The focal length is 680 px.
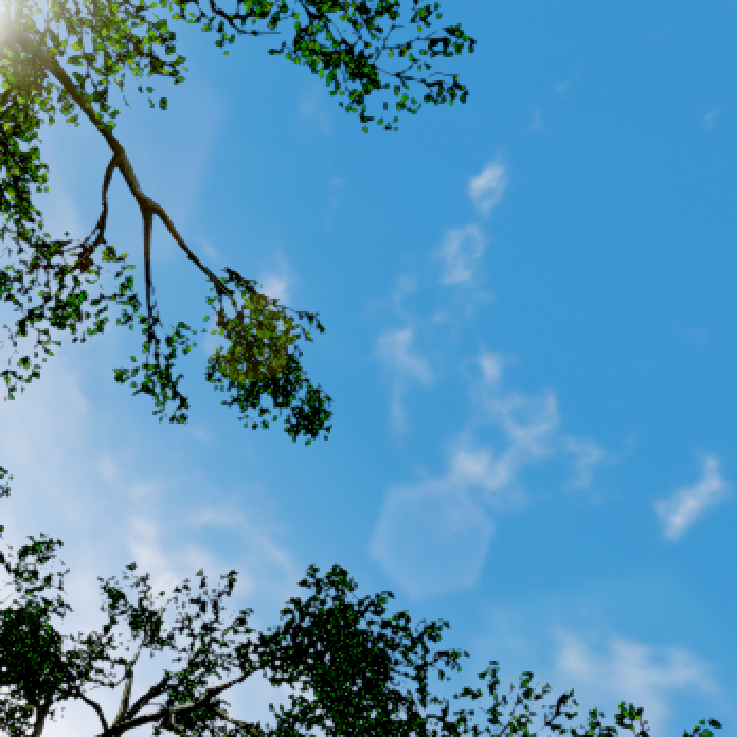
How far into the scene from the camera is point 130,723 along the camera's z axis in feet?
40.7

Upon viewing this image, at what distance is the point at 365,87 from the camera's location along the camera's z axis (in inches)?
703

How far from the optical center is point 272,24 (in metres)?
14.8

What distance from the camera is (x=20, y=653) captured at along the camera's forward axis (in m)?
13.1

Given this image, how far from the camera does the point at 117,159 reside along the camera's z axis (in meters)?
19.8

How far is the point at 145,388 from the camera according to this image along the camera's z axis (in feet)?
66.6

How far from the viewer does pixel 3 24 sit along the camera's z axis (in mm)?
18125

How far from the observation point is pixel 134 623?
18.4 metres
